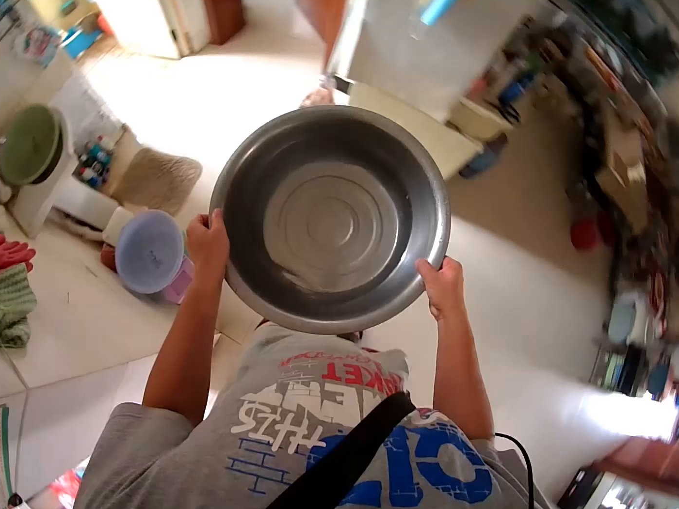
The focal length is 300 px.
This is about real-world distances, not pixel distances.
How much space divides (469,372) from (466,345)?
4.3cm

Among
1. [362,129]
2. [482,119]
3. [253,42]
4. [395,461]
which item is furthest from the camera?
[253,42]

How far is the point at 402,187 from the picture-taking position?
0.592 metres

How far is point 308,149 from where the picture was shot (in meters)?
0.534

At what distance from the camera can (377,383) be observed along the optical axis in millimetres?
353

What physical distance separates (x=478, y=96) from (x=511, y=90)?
0.454 feet

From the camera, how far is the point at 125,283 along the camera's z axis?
919 mm

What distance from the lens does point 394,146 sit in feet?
1.740

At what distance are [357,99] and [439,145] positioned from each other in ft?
1.166

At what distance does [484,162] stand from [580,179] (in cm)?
99.8

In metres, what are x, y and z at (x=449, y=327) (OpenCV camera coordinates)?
(0.167, 0.111, 0.424)

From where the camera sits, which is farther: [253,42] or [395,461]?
[253,42]

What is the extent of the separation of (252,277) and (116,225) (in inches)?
34.43

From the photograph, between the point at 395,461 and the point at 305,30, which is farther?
the point at 305,30

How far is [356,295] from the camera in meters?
0.567

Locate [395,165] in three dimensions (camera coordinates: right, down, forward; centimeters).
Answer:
(10.9, -17.3, 55.9)

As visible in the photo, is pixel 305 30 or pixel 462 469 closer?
pixel 462 469

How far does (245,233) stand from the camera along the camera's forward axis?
0.598 metres

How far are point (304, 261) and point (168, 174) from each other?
1188mm

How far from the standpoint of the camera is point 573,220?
163.5 centimetres

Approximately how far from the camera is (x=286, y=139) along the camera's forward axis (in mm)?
516

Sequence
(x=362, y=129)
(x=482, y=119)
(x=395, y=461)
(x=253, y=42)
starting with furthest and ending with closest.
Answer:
(x=253, y=42), (x=482, y=119), (x=362, y=129), (x=395, y=461)

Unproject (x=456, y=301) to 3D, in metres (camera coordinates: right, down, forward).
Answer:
(0.180, 0.071, 0.430)
